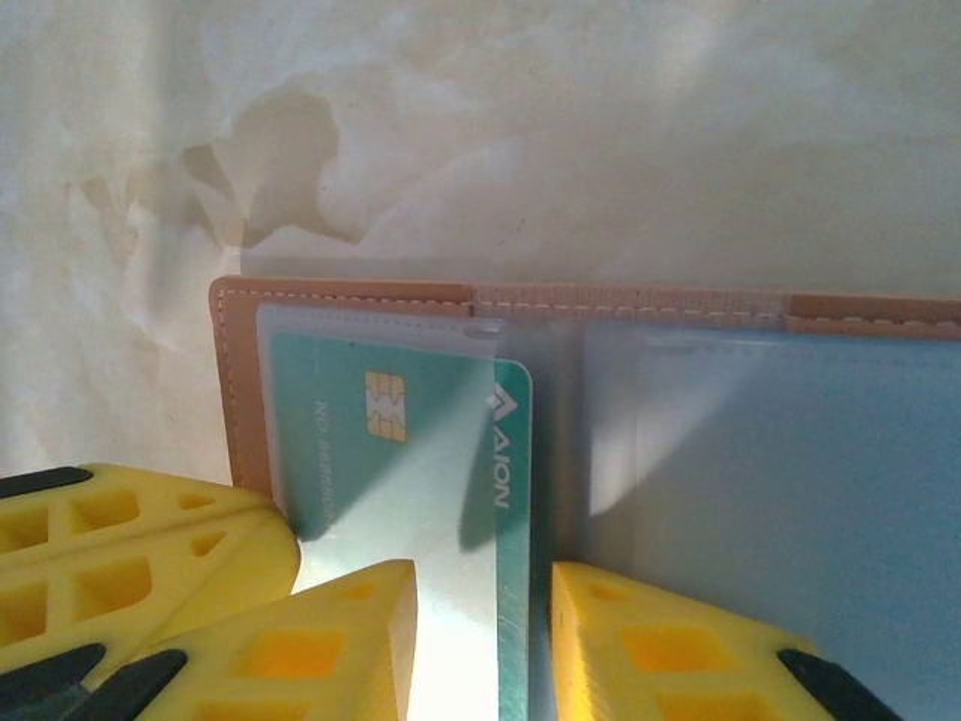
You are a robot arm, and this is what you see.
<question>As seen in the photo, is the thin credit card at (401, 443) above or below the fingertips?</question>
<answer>Above.</answer>
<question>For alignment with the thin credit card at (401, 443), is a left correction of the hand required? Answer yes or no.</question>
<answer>Yes.</answer>
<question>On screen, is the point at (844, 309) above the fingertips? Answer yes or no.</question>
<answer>Yes.</answer>
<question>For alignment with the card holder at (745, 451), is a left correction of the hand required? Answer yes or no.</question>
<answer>No.</answer>
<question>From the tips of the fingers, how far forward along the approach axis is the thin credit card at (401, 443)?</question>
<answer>0.013 m.</answer>
